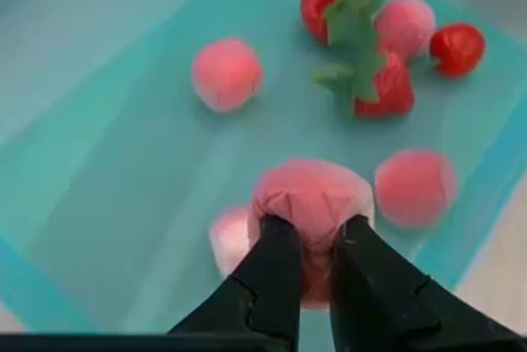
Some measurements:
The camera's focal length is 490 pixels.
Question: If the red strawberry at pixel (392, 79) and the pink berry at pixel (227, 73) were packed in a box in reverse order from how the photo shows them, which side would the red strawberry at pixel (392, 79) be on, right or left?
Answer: Left

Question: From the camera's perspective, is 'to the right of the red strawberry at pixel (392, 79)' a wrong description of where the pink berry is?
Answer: Yes

